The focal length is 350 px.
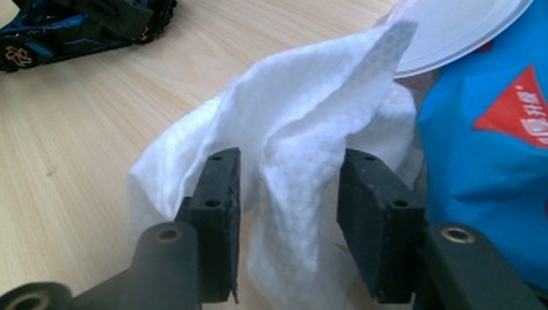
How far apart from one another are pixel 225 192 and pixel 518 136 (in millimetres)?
64

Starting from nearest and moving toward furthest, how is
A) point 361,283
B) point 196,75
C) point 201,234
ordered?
1. point 201,234
2. point 361,283
3. point 196,75

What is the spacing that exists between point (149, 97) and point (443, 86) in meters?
0.148

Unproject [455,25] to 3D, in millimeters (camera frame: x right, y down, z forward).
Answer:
(67, -48, 133)

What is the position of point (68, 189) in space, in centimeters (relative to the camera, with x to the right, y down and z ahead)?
(-9.8, 1.7, 16.3)

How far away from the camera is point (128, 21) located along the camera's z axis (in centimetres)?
20.8

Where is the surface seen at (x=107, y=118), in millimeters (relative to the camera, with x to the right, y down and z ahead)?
(-93, -20, 191)

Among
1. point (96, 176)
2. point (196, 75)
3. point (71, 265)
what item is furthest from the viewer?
point (196, 75)

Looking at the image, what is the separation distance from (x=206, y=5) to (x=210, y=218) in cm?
22.1

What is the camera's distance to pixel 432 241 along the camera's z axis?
0.064 m

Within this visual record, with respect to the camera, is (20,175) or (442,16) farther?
(20,175)

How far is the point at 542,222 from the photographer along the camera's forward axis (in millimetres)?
72

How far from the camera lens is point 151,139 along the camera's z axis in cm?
17.4

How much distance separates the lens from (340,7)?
0.714ft

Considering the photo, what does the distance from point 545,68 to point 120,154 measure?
0.168m

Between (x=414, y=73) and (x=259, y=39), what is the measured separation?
0.110 m

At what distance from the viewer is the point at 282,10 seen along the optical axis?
0.228m

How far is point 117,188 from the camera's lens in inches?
6.20

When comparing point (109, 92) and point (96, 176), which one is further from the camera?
point (109, 92)

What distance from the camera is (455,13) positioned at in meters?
0.139

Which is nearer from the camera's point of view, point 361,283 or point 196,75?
point 361,283

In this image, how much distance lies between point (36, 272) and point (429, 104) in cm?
15.9

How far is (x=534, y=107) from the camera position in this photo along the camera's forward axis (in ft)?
0.270
